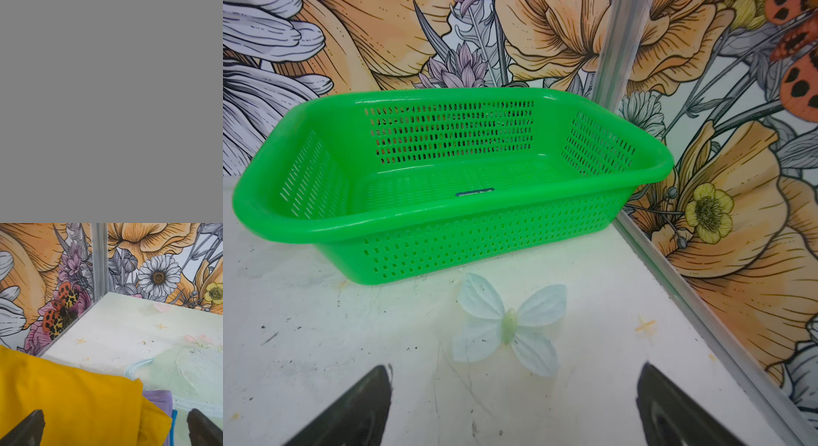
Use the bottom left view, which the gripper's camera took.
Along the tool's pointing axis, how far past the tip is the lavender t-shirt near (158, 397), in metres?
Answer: Roughly 0.066 m.
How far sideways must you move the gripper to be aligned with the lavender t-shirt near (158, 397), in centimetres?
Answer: Looks like 5.3 cm to the right.
